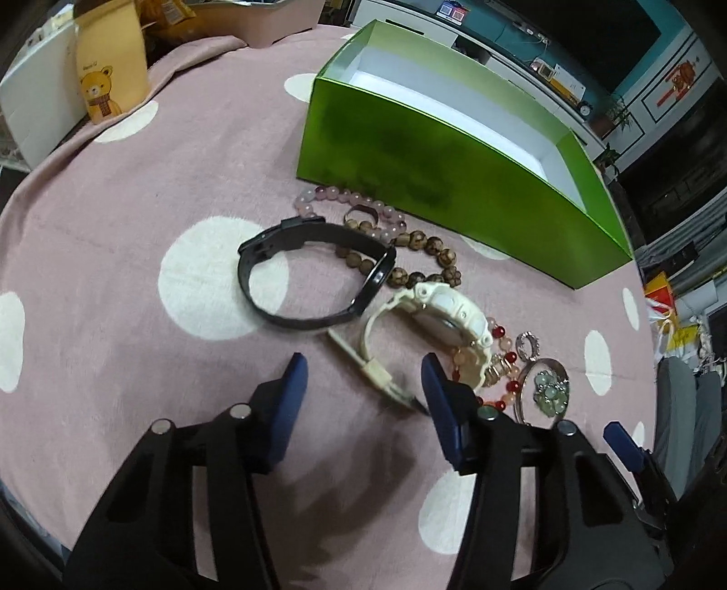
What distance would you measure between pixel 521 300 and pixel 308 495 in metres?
0.19

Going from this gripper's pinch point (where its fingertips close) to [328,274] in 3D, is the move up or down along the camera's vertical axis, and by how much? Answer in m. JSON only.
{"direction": "up", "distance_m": 0.042}

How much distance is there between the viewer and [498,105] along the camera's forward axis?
250mm

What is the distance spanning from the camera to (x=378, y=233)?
0.509 ft

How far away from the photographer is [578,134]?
1.36 meters

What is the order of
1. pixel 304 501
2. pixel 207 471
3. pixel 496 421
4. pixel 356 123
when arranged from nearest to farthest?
pixel 207 471 < pixel 496 421 < pixel 304 501 < pixel 356 123

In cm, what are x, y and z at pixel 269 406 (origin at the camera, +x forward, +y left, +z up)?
(7.9, 3.0, -3.7)

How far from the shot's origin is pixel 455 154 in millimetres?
129

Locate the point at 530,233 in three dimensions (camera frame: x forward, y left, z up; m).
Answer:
(0.170, -0.118, 0.039)

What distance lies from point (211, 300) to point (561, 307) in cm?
26.5

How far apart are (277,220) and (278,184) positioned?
28 millimetres

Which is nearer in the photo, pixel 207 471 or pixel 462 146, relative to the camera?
pixel 207 471

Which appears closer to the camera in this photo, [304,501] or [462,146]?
[304,501]

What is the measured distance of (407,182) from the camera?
0.15 m

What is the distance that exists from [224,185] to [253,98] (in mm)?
107

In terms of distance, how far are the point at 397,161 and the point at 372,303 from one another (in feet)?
0.26

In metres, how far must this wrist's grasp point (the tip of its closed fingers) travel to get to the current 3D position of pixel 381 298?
0.04

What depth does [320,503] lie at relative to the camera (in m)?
0.10

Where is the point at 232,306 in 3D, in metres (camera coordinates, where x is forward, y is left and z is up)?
(0.126, 0.064, -0.009)

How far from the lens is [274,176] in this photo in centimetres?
16.2

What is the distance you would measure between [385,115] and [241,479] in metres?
0.15

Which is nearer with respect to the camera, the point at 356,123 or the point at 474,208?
the point at 356,123

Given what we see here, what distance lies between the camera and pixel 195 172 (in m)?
0.15

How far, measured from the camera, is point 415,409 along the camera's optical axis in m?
0.13

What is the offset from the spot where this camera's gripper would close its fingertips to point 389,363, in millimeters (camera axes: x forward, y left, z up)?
(10, -14, -4)

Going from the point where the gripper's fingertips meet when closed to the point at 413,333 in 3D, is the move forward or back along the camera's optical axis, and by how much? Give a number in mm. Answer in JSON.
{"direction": "forward", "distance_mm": 20}

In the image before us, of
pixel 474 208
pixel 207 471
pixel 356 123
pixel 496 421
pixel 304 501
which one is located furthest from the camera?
pixel 474 208
